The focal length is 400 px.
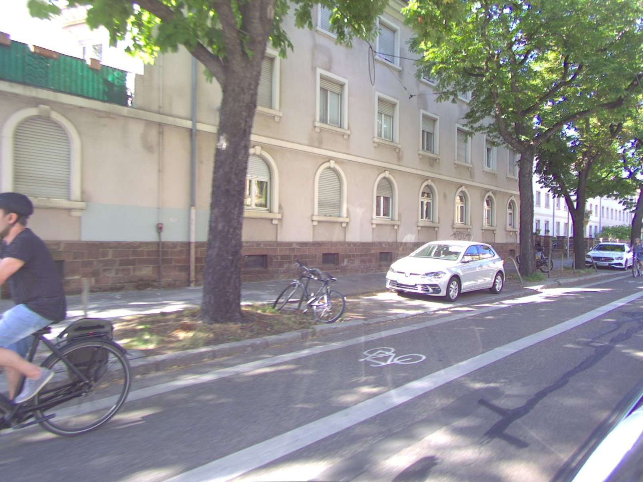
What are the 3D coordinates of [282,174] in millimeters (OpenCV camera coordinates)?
(-1211, -1981, 12227)

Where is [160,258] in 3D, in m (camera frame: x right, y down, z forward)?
(-3.91, 0.40, 9.56)

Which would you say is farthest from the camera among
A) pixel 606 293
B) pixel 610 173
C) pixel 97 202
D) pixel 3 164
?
pixel 610 173

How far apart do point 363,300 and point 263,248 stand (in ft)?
12.3

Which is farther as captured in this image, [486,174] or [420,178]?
[486,174]

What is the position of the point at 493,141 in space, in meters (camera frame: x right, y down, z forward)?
(7.66, -4.26, 18.18)

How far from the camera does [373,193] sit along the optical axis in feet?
49.8

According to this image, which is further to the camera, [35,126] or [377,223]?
[377,223]

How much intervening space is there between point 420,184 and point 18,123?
46.3 ft

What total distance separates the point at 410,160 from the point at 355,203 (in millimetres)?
3929

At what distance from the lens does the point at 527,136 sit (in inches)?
579

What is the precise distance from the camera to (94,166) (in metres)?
8.62

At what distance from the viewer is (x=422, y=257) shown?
10.4 meters

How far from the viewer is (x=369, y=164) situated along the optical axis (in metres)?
15.0

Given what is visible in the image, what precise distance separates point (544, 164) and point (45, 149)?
68.6ft

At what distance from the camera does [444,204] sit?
18690 millimetres

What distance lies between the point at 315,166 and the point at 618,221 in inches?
2797

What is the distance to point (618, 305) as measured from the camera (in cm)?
941

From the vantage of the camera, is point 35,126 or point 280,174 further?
point 280,174

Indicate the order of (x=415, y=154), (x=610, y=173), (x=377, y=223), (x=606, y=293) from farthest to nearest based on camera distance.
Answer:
(x=610, y=173) > (x=415, y=154) > (x=377, y=223) > (x=606, y=293)

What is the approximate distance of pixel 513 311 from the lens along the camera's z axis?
870 cm

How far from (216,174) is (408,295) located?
631cm

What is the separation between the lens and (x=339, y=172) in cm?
1401
